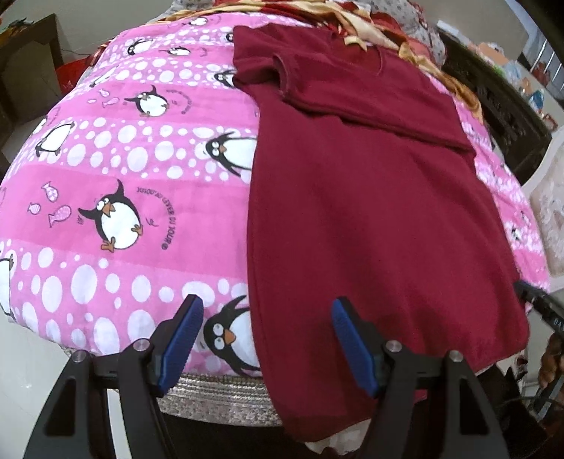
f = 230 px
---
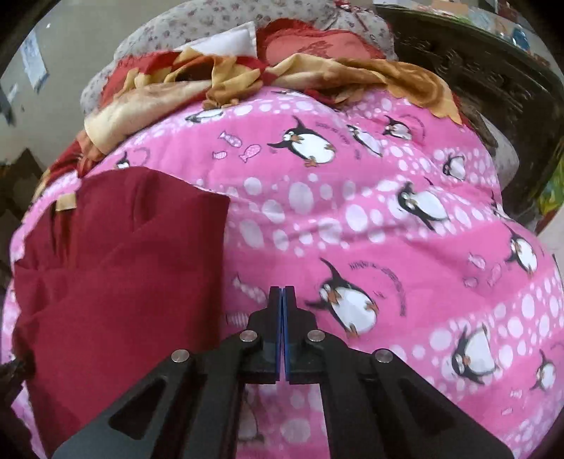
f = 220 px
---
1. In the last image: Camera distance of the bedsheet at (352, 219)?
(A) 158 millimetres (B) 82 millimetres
(A) 158 millimetres
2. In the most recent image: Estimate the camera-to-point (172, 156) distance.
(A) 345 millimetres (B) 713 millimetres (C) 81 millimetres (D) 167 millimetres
(D) 167 millimetres
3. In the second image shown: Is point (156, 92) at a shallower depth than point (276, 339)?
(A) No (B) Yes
(A) No
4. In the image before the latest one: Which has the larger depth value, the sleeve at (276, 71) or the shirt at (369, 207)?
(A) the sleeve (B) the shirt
(A) the sleeve
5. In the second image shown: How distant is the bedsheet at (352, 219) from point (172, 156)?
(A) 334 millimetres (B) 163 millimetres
(B) 163 millimetres
